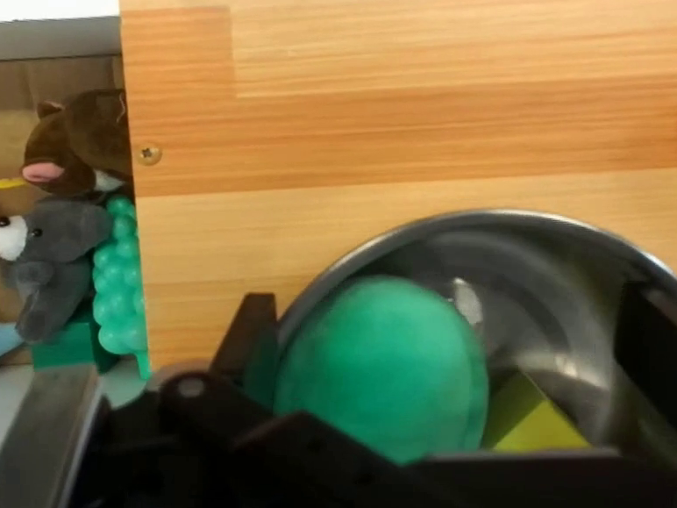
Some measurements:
Estimate the depth separation of the point at (102, 36) relative to the green plush @ (383, 361). (Unit: millimeters)
=> The gap is 78 millimeters.
What is the distance between the camera and the point at (509, 170)? (Unit: millimeters)
=> 218 millimeters or so.
For this photo, is the point at (110, 272) or the point at (568, 79) closer to the camera?
=> The point at (568, 79) is nearer the lens.
Tell me the distance from the viewpoint to the yellow-green block @ (541, 426). (Unit: millimeters)
=> Approximately 200 millimeters.
